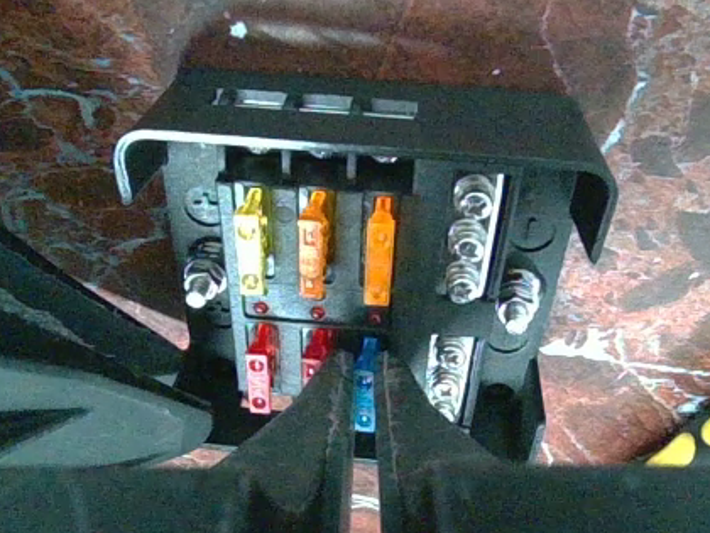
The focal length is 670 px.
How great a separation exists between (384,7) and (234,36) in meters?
0.031

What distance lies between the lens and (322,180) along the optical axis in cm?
12.7

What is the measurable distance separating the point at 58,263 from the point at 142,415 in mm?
61

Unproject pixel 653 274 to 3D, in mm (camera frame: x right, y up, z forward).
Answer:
(73, -2, 159)

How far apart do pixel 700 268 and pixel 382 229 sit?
8.5 cm

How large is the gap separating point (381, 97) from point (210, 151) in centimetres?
3.7

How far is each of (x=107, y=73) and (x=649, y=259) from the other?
0.130m

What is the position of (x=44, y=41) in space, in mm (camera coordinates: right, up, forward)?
(-65, 47, 140)

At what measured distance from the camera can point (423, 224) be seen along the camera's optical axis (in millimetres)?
128

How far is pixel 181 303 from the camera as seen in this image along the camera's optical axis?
0.180 metres

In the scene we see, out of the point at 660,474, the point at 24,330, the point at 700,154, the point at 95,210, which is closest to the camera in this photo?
the point at 660,474

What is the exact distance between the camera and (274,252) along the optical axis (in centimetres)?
13.8

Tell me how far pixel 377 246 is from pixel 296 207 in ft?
0.060

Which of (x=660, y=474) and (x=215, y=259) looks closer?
(x=660, y=474)

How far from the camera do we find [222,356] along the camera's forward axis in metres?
0.170

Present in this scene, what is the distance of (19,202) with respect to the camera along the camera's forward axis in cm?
16.5

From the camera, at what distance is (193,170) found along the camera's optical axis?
14.0cm

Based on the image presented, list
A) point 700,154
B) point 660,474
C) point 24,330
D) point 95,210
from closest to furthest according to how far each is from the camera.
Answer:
point 660,474
point 24,330
point 700,154
point 95,210

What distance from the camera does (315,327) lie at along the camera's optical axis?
0.148 m

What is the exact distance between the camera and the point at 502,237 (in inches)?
5.03

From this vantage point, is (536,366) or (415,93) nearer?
(415,93)

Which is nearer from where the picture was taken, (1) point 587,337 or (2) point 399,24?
(2) point 399,24

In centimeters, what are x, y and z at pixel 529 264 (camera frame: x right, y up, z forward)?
(3.7, 0.0, 14.1)
